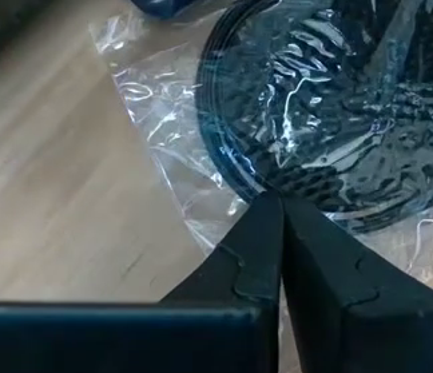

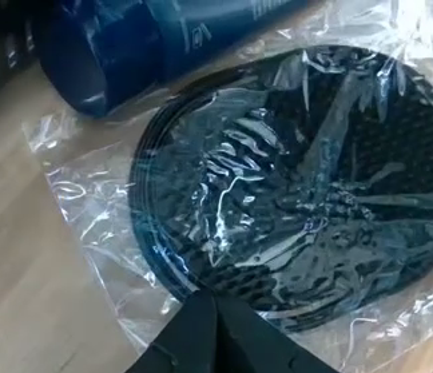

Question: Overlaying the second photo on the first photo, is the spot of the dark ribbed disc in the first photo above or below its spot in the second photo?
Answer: above

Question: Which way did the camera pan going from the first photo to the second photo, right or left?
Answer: right

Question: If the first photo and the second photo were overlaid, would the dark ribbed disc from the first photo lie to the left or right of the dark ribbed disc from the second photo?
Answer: right

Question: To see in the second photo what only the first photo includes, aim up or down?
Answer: down

